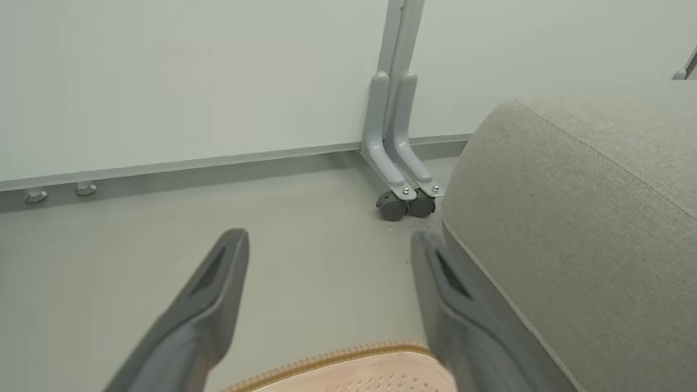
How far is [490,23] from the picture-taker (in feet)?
2.893

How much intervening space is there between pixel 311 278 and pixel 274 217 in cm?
16.6

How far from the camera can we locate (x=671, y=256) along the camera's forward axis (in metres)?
0.377

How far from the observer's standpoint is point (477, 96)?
38.74 inches

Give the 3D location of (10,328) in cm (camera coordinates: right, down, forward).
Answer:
(-47.3, 18.5, 51.8)

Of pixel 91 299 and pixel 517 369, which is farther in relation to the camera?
pixel 91 299

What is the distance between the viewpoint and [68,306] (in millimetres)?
561

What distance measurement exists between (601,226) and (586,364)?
153mm

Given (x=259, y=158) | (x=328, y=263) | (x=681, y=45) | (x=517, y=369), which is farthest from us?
(x=681, y=45)

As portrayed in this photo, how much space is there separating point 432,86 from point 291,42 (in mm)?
336

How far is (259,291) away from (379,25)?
1.752 feet

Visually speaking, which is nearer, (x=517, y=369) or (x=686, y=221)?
(x=517, y=369)

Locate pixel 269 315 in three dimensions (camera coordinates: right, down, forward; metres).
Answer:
(-0.120, 0.183, 0.609)

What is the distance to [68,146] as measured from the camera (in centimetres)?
66.2

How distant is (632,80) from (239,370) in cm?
126.2

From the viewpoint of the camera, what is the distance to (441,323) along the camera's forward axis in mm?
85

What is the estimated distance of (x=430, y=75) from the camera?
35.29 inches

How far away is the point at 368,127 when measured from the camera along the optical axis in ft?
2.927

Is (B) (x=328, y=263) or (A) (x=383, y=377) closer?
(A) (x=383, y=377)

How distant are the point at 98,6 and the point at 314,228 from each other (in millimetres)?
496

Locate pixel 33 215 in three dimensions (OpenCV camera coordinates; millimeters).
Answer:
(-574, 33, 696)

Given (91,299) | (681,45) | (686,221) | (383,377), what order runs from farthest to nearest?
(681,45) → (91,299) → (383,377) → (686,221)

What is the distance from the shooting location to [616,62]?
1113mm
